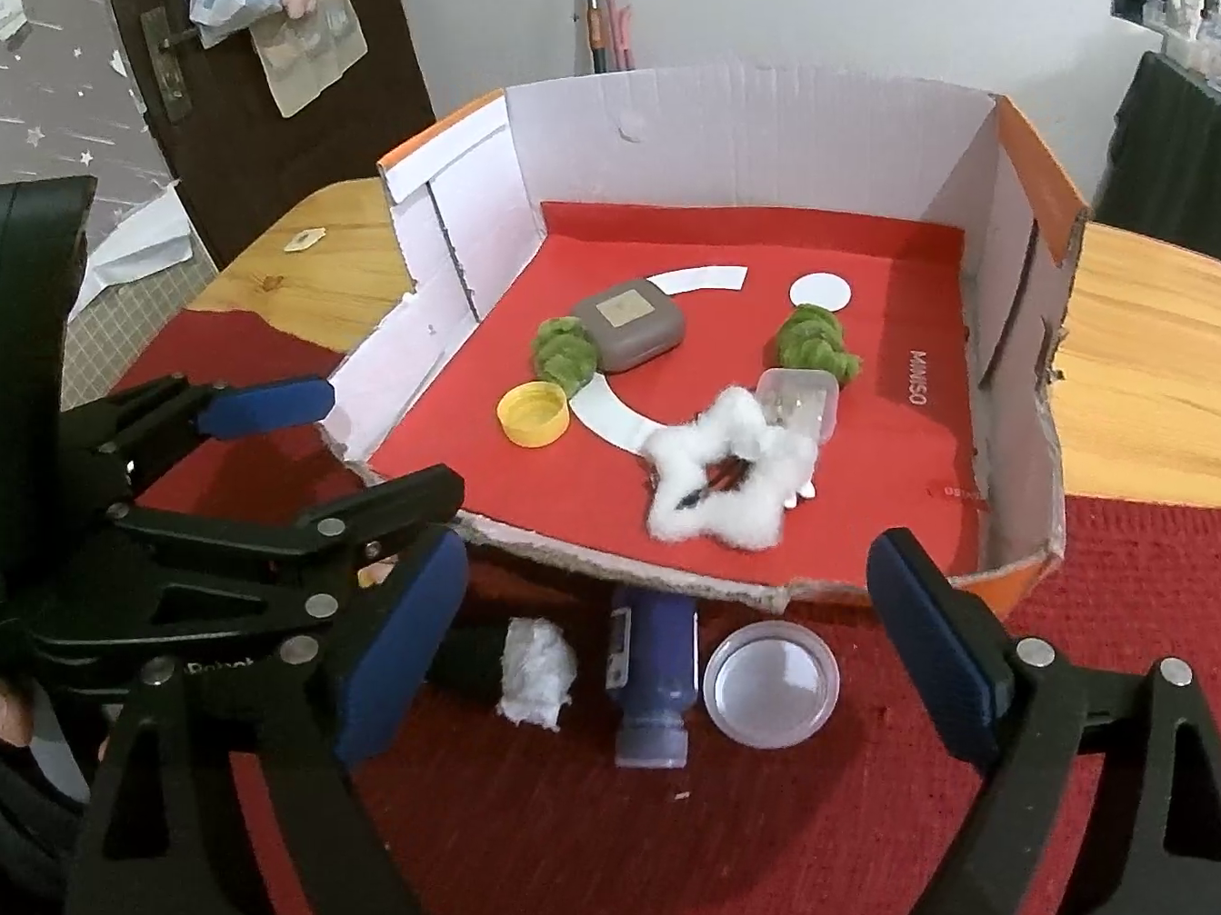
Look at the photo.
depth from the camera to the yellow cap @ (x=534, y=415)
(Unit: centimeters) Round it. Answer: 24 centimeters.
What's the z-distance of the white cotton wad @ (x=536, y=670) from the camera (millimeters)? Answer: Close to 151 millimeters.
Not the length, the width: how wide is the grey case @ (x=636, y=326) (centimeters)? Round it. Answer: That'd be about 4 centimeters.
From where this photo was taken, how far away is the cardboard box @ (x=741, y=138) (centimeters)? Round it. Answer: It's 28 centimeters away.
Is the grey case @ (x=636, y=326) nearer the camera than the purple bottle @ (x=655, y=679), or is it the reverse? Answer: The purple bottle, it seems.
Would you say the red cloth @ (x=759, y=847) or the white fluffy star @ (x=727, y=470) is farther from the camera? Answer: The white fluffy star is farther.
